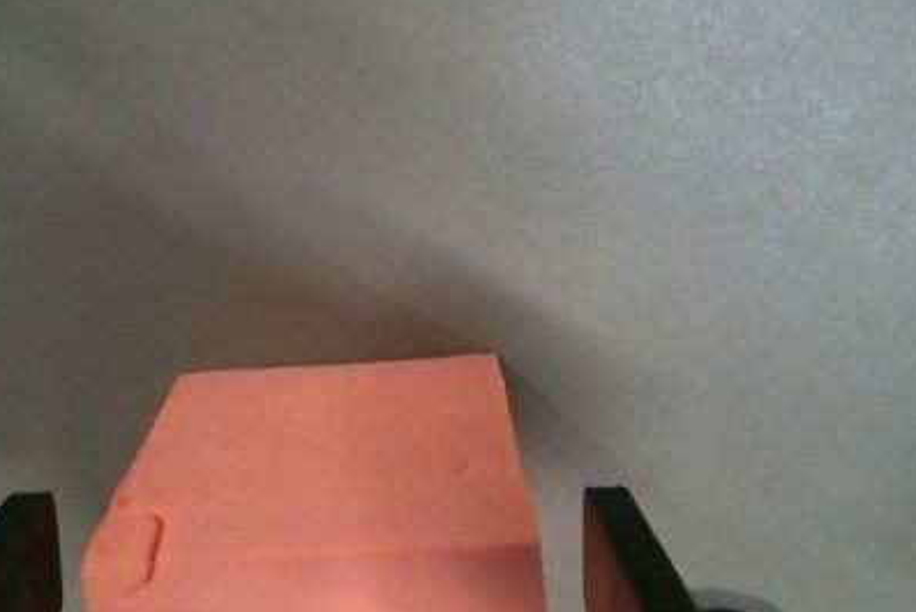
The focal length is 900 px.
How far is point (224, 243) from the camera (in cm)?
16.8
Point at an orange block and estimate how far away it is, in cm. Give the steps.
Location: (317, 543)
Endpoints: (83, 569), (536, 539)
Span in pixels = sqrt((536 - 83)^2 + (569 - 539)^2) = 454 px
Real span: about 6.2 cm
Distance = focal length * real span / span in pixels = 900 * 6.2 / 454 = 12.3 cm
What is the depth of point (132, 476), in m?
0.140
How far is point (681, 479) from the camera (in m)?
0.177
